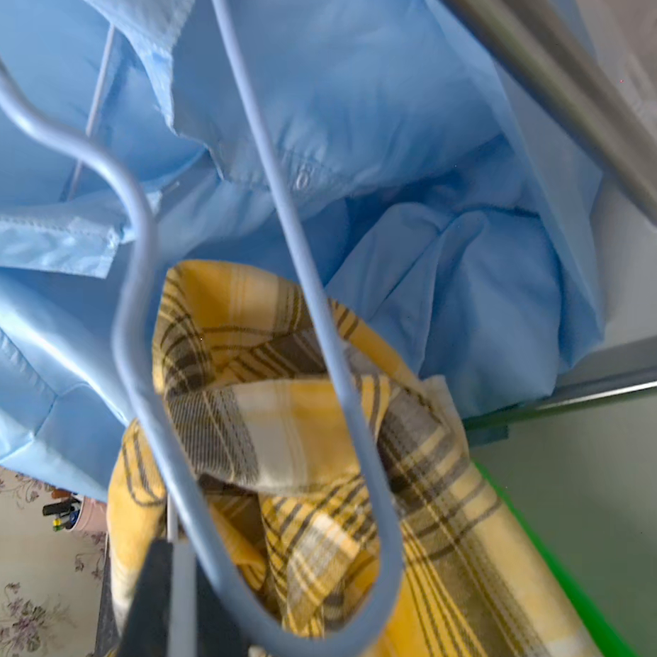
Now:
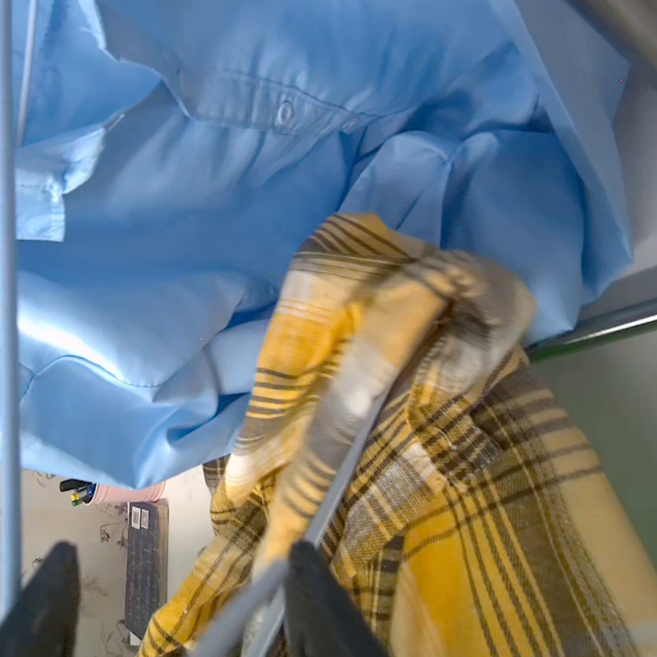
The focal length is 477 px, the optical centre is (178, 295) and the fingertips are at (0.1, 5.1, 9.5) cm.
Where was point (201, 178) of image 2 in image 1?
[225, 231]
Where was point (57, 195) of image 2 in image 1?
[114, 243]
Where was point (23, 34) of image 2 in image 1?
[89, 97]
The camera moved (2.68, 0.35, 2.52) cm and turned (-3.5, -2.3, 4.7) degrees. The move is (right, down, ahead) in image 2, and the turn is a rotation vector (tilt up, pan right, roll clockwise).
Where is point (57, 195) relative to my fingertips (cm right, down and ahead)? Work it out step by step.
Match in image 1: (114, 243)
Lens distortion: small
Without the rotation = (114, 243) rotated by (3.5, 2.3, -4.7) degrees = (128, 218)
Disparity in x = 128 - 57 = 71 px
Pixels from centre = 128 - 178 = -50 px
Depth = (focal length * move right - pixels from centre * move ahead) / disparity = (477 * 2.68 - (-50) * 2.52) / 71 = (1278.36 - (-126)) / 71 = 1404.36 / 71 = 19.8 cm
Right of the camera: about -5.0 cm
Down from the camera: about -3.9 cm
Offset = (right, down, depth) - fingertips = (-5.0, -3.9, 19.8) - (0.1, 5.1, 9.5) = (-5.1, -9.0, 10.3) cm
Between the fingers? no
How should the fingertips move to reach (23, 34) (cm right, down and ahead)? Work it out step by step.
Match in image 1: (89, 97)
Lens distortion: small
Without the rotation = (89, 97) rotated by (3.5, 2.3, -4.7) degrees = (89, 71)
Disparity in x = 89 - 23 = 66 px
Pixels from centre = 89 - 178 = -89 px
Depth = (focal length * move right - pixels from centre * move ahead) / disparity = (477 * 2.68 - (-89) * 2.52) / 66 = (1278.36 - (-224.28)) / 66 = 1502.64 / 66 = 22.8 cm
Right of the camera: about -7.4 cm
Down from the camera: about -11.7 cm
Offset = (right, down, depth) - fingertips = (-7.4, -11.7, 22.8) - (0.1, 5.1, 9.5) = (-7.5, -16.8, 13.3) cm
Between the fingers? no
